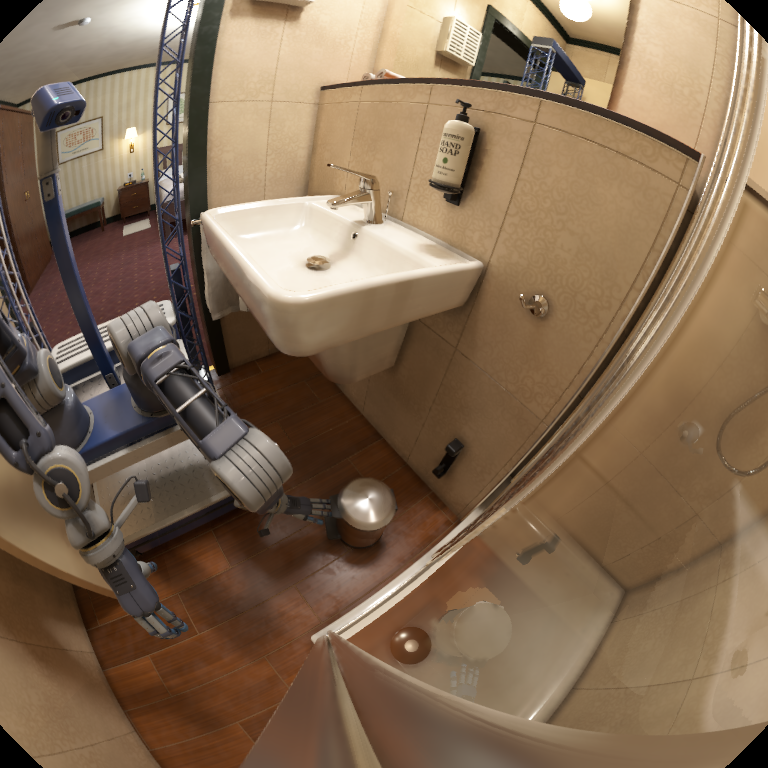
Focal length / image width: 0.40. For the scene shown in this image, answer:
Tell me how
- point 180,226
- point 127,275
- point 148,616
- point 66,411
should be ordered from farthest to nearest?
point 127,275 > point 180,226 > point 66,411 > point 148,616

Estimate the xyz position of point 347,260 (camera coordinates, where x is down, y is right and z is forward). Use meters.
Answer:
(-0.327, -0.097, 0.773)

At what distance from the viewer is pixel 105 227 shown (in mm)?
2867

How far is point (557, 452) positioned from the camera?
14.30 inches

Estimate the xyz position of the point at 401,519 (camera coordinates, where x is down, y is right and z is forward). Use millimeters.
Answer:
(495, 64, 1057)

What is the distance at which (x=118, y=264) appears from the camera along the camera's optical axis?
2.070 metres

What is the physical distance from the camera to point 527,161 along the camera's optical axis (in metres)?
0.462

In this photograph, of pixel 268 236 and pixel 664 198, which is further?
pixel 268 236

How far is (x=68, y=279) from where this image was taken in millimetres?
366

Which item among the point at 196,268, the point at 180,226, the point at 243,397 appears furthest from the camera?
the point at 243,397

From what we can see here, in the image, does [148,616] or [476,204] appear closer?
[148,616]

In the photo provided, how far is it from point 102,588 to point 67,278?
2.741 feet

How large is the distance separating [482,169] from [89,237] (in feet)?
16.714

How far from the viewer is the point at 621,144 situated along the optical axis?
307 millimetres

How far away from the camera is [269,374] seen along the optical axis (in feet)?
4.748

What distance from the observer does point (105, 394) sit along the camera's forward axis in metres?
0.528

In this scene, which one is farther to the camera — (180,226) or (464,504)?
(464,504)

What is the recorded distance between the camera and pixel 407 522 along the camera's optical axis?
1.052 meters

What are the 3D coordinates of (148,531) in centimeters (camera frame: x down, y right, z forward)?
(44.1, -70.5, 66.3)

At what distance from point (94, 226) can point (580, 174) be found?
576.2 centimetres

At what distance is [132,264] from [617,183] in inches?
132.58

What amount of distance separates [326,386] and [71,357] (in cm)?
109.5

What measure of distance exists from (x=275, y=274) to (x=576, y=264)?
2.160 feet
